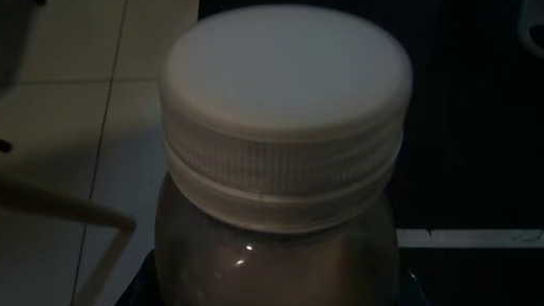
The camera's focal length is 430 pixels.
The real-world width of the white screw cap located at x=287, y=92 is close to 0.03 metres.
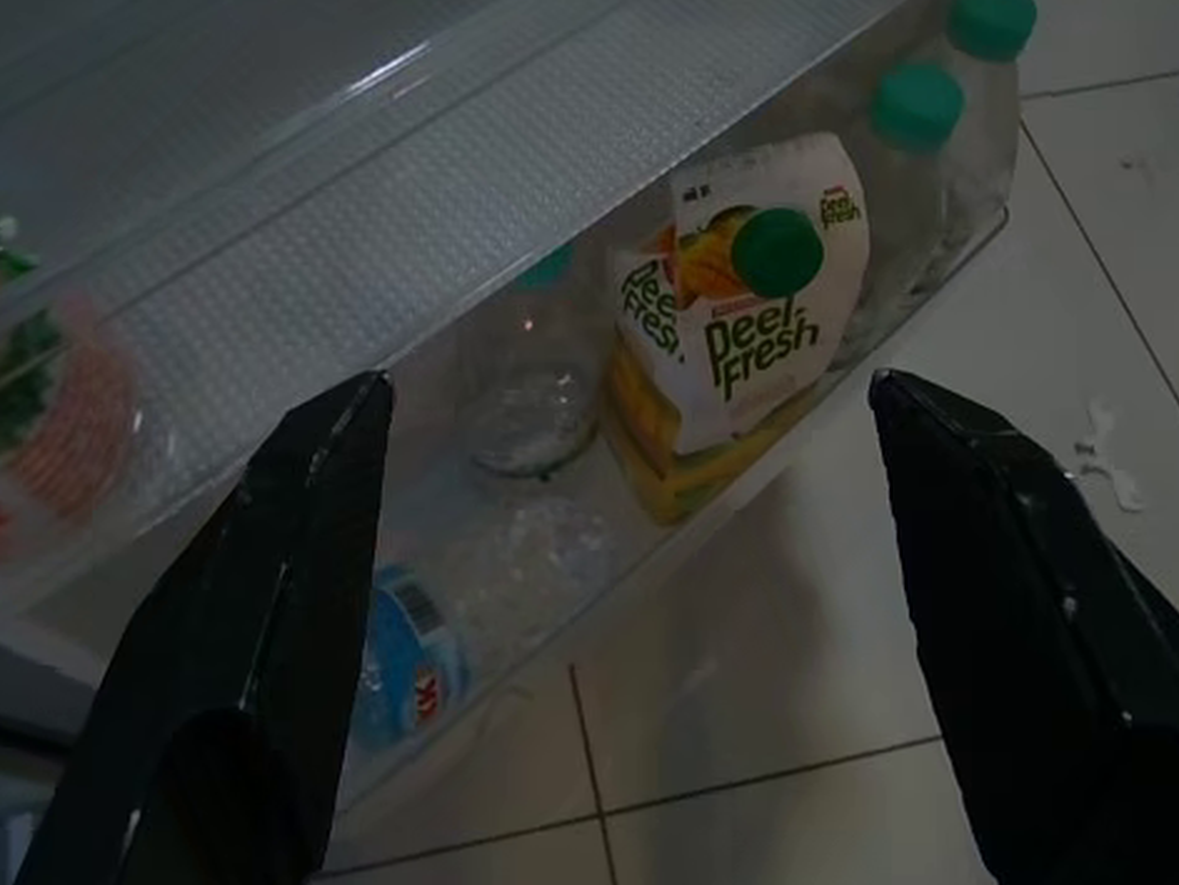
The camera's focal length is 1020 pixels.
The real-world width of the juice carton located at x=733, y=336 is close to 0.07 metres.
